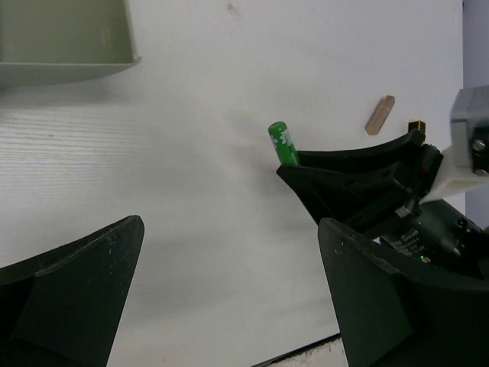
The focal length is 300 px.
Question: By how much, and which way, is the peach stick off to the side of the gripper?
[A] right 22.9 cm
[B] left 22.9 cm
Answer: A

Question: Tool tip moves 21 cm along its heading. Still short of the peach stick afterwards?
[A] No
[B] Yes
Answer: B

